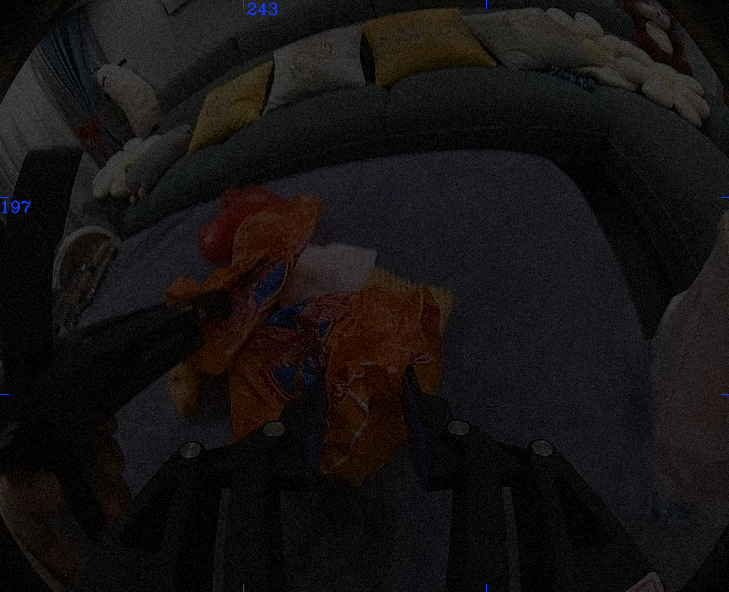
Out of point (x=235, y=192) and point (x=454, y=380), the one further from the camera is point (x=235, y=192).
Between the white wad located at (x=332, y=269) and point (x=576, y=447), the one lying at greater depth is the white wad located at (x=332, y=269).
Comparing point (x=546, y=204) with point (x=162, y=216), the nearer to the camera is point (x=546, y=204).
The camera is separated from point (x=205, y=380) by twenty-two centimetres.
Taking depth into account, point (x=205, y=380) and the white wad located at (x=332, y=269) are fifteen centimetres apart.
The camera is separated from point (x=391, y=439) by eleven centimetres.
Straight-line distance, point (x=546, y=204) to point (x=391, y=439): twenty-five centimetres.
